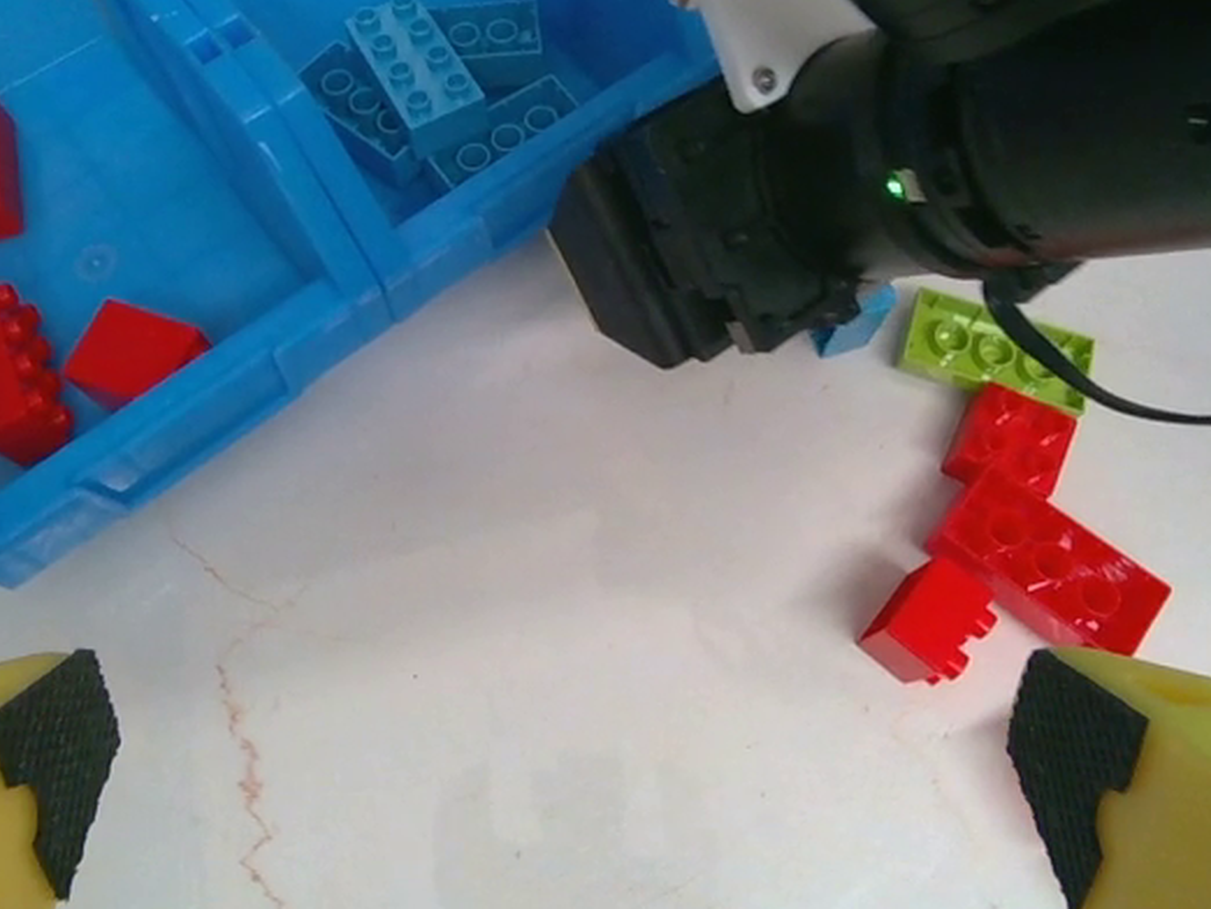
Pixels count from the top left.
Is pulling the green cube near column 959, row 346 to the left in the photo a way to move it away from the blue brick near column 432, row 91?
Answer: No.
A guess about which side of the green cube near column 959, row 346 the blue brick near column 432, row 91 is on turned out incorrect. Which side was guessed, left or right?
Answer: Right.
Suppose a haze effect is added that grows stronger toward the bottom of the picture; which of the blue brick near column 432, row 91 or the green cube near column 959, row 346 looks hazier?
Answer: The green cube.
